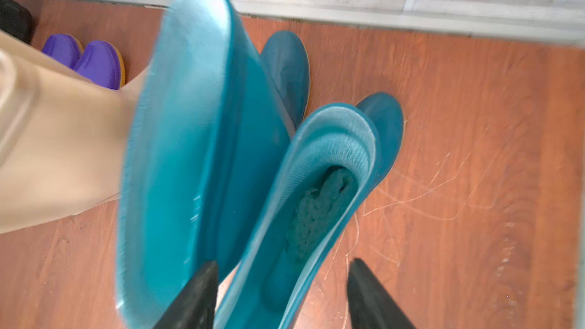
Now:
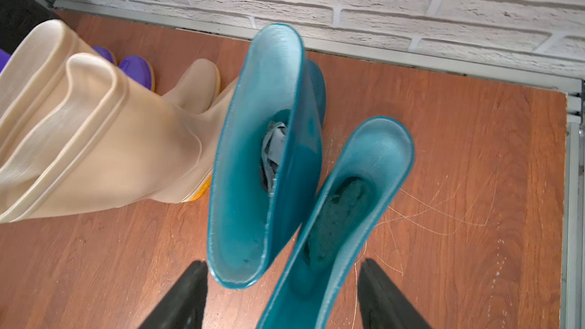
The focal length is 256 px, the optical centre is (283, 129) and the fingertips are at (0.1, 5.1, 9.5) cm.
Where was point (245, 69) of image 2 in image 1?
[158, 51]
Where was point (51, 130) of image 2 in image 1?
out of view
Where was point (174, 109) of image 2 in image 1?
[123, 100]
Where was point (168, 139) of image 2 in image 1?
[117, 137]
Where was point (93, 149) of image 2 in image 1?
[6, 160]
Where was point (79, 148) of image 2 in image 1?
out of view
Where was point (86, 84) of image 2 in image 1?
out of view
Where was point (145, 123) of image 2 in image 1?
[77, 122]
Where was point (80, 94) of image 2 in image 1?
out of view
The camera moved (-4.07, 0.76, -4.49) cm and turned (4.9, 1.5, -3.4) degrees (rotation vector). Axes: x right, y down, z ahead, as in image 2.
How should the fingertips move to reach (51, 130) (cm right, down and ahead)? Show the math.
Same point in image 1: out of view, so can't triangulate
Depth ≈ 22.3 cm
Right of the camera = (x − centre x) × depth ÷ focal length = (51 − 283) × 22.3 ÷ 256 = -20.2 cm
Down from the camera = (y − centre y) × depth ÷ focal length = (130 − 129) × 22.3 ÷ 256 = 0.1 cm
Offset = (right, down, depth) − fingertips = (-20.2, 0.1, 22.3) − (0.1, 5.1, 9.5) = (-20.3, -5.0, 12.8) cm
Between the fingers? no
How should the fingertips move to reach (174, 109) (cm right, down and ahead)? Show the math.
Same point in image 1: (123, 100)
Lens distortion: small
Corrected for the turn = (123, 100) rotated by (-4.9, -1.5, 3.4) degrees = (116, 112)
Shift in x = 116 − 174 = -58 px
Pixels from centre = 116 − 283 = -167 px
Depth = (focal length × move right − pixels from centre × move ahead) ÷ shift = (256 × (-4.07) − (-167) × (-4.49)) ÷ (-58) = (-1041.92 − 749.83) ÷ (-58) = -1791.75 ÷ (-58) = 30.9 cm
Right of the camera = (x − centre x) × depth ÷ focal length = (174 − 283) × 30.9 ÷ 256 = -13.2 cm
Down from the camera = (y − centre y) × depth ÷ focal length = (109 − 129) × 30.9 ÷ 256 = -2.4 cm
Offset = (right, down, depth) − fingertips = (-13.2, -2.4, 30.9) − (0.1, 5.1, 9.5) = (-13.3, -7.5, 21.4) cm
Between the fingers? no
